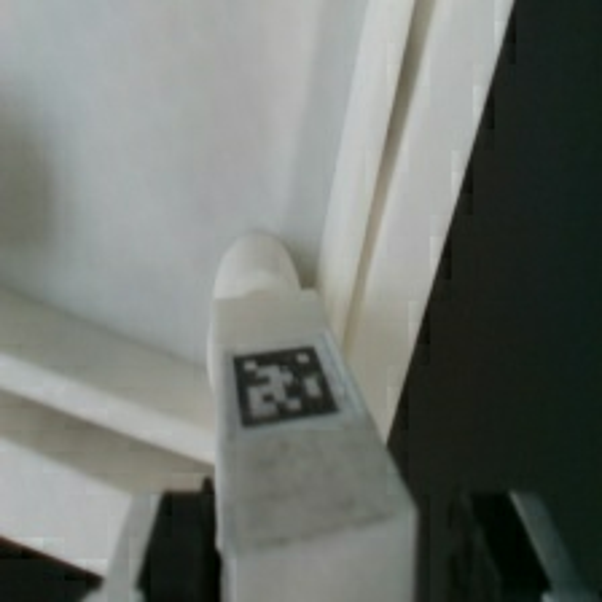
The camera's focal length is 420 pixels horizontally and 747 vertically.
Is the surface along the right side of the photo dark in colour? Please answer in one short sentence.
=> Yes, the surface along the right side is dark.
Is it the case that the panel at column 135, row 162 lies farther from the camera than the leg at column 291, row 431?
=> Yes.
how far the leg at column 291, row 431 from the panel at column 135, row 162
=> 88 millimetres.
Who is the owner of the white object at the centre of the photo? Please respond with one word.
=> Unknown
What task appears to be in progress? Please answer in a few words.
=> Possibly assembling white furniture parts.
